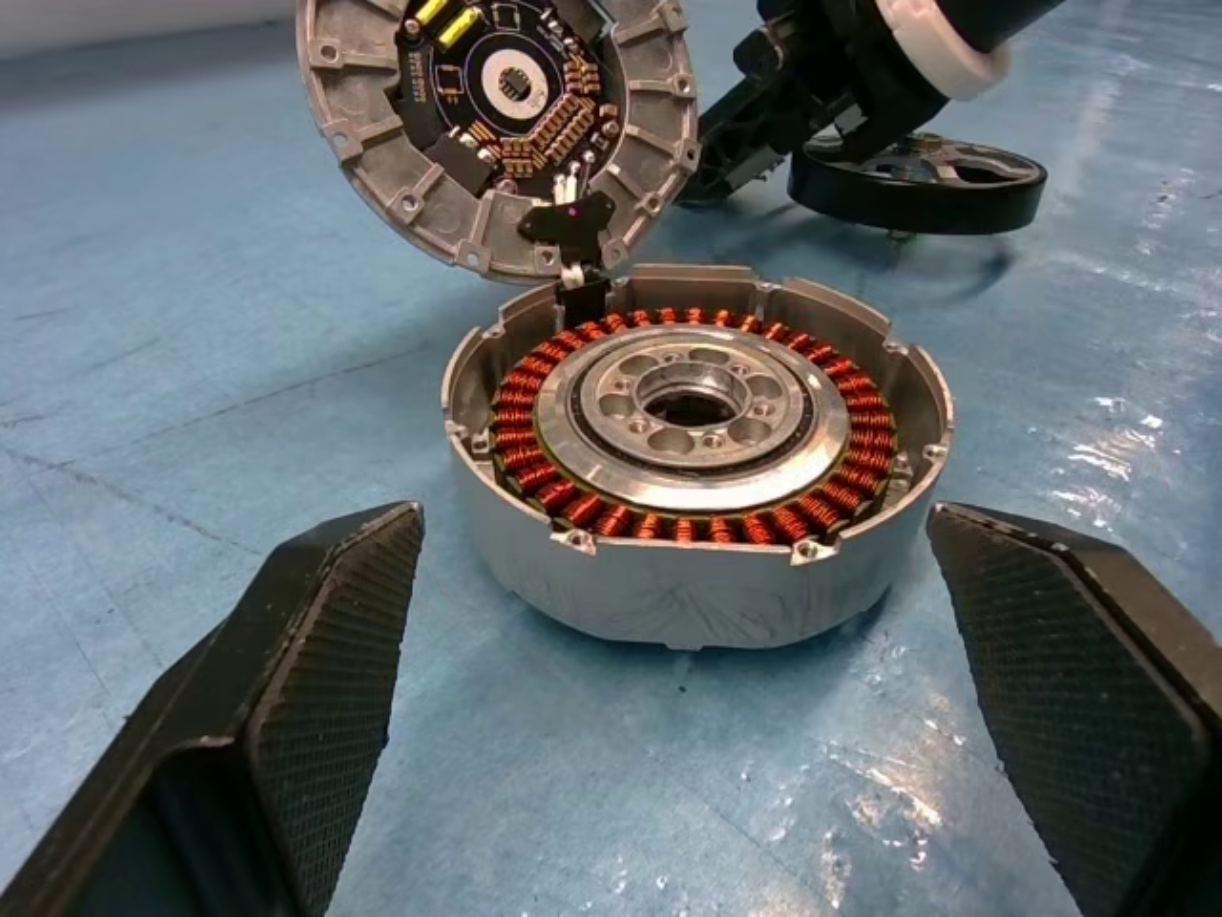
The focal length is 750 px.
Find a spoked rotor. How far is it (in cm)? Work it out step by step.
Position in the image: (917, 184)
Edge pixels: (789, 183), (1045, 183)
Span in pixels = 1045 − 789 = 256 px
Real span ≈ 8.2 cm
Depth = focal length × real span ÷ span in pixels = 750 × 8.2 ÷ 256 = 24.0 cm
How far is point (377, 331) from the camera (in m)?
0.216
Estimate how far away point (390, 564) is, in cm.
9.6
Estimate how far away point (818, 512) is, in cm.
12.4
